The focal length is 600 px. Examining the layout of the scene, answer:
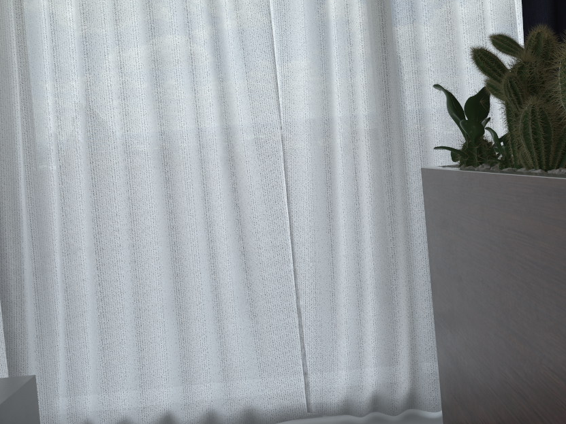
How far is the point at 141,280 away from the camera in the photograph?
2303 mm

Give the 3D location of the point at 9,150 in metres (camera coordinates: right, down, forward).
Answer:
(-1.03, -0.24, 2.30)

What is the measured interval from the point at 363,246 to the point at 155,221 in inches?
31.4

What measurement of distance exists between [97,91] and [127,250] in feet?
1.98

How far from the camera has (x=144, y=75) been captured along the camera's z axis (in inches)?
89.7

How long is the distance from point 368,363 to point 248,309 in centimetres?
51

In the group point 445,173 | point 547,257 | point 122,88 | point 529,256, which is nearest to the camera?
point 547,257

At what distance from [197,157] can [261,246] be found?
0.42 meters

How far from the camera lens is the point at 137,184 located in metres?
2.28

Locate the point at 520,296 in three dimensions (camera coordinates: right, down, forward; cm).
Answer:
(36, 13, 92)

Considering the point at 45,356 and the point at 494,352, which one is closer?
the point at 494,352

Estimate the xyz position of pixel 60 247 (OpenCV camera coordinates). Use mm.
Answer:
(-829, 130, 2298)

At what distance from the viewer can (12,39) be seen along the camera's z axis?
7.49ft

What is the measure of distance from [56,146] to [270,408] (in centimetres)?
127

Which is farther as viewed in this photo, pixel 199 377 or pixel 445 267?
pixel 199 377

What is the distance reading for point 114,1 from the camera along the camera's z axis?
7.24ft

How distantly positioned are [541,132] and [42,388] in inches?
82.1

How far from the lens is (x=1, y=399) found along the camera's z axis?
1504 mm

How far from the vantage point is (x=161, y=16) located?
221 centimetres

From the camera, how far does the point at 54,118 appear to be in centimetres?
226

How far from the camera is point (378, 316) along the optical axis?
2.34 meters

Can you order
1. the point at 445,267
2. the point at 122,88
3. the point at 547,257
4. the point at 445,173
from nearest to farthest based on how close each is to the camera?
1. the point at 547,257
2. the point at 445,173
3. the point at 445,267
4. the point at 122,88

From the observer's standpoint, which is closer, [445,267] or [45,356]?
[445,267]
